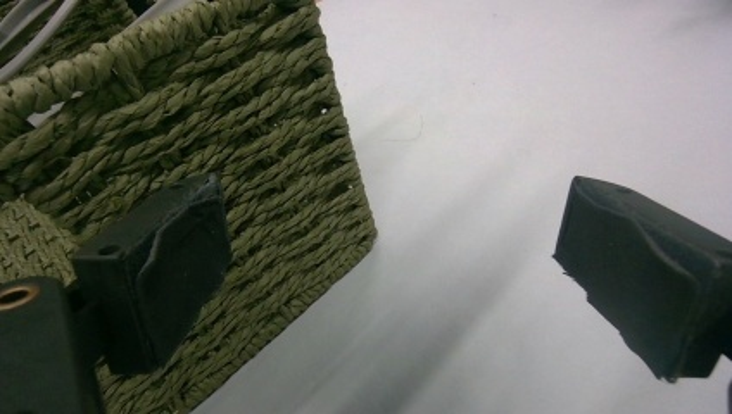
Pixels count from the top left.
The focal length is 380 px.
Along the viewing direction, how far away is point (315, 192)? 14.2 centimeters
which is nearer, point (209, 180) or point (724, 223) point (209, 180)
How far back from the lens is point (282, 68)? 10.9 centimeters
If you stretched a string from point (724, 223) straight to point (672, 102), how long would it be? 9.2 centimeters
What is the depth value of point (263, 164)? 12.2 centimeters
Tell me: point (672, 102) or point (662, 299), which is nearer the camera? point (662, 299)
